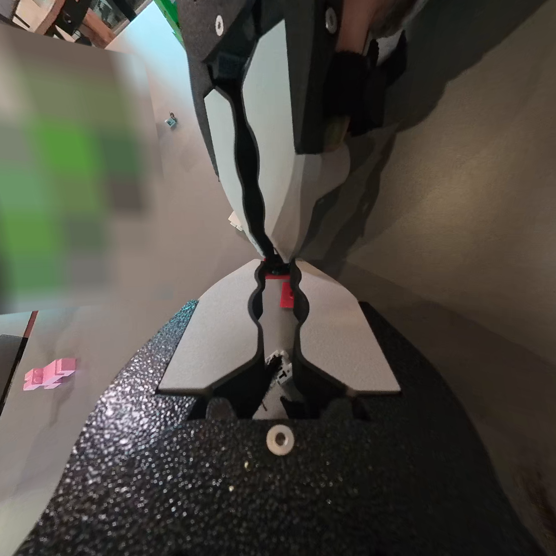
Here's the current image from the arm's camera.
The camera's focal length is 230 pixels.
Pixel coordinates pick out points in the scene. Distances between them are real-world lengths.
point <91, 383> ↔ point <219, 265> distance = 17 centimetres.
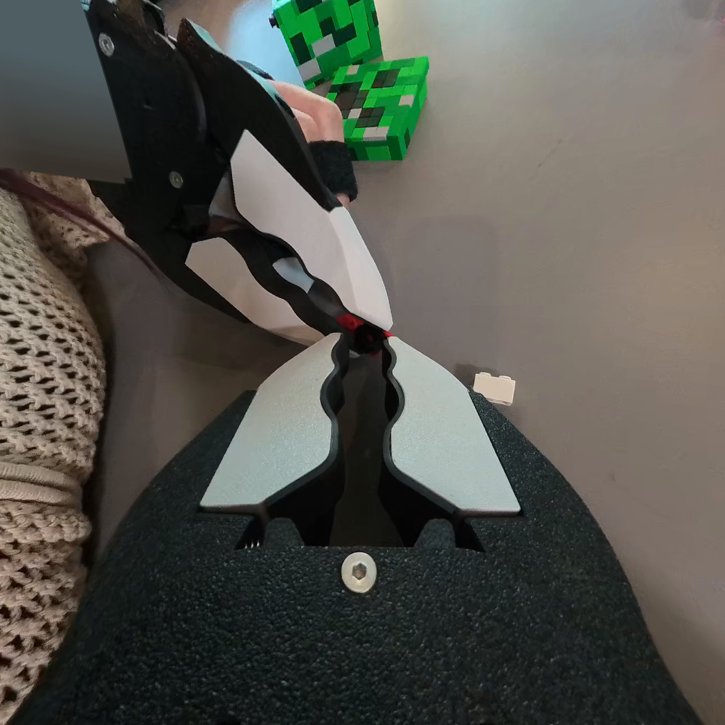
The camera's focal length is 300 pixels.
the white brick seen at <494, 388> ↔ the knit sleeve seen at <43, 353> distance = 23 centimetres.
